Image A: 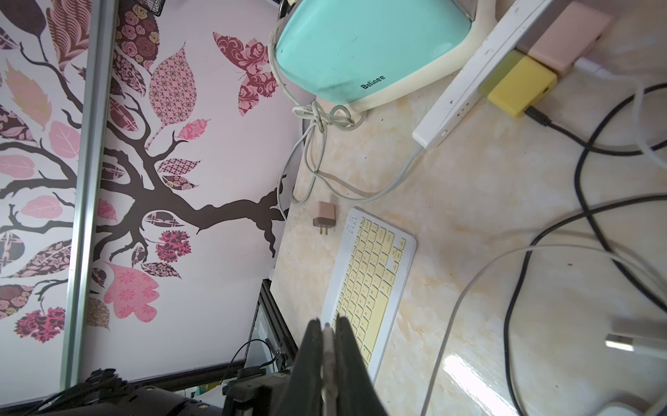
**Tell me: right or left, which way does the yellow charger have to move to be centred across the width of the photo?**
left

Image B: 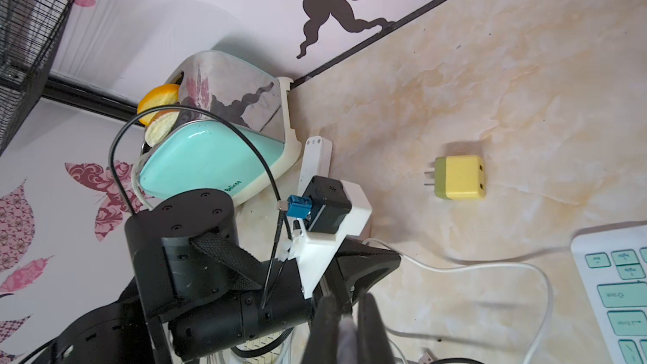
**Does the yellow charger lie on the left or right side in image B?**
right

